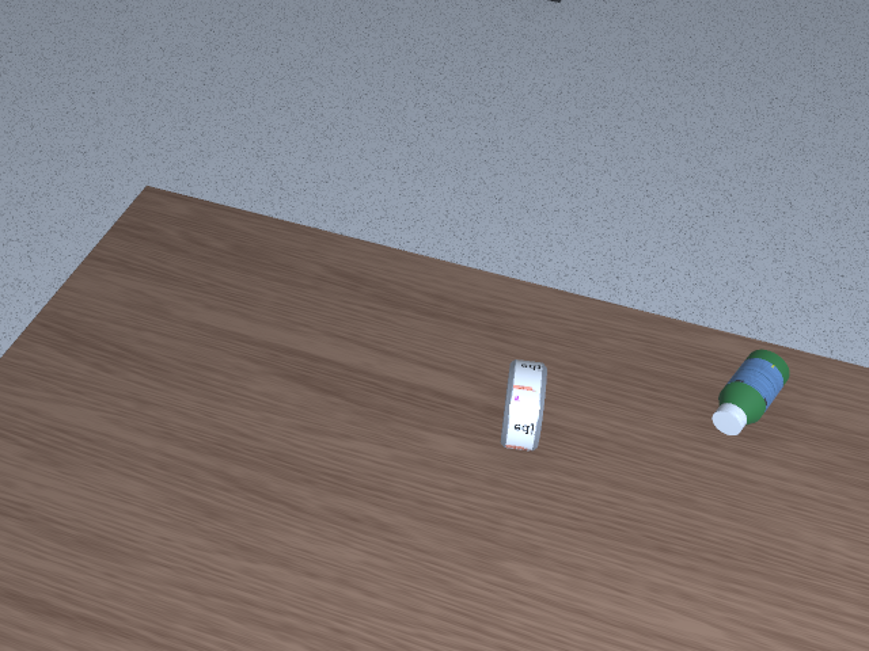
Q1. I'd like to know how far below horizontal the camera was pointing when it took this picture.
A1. 47 degrees

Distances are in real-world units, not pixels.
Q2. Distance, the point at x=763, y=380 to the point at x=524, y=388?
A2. 251 mm

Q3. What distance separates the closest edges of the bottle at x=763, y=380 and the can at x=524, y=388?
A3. 168 mm

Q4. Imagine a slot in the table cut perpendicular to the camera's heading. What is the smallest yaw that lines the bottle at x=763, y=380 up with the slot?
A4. 52 degrees

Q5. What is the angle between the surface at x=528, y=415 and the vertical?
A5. 39 degrees

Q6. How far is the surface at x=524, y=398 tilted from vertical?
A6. 60 degrees

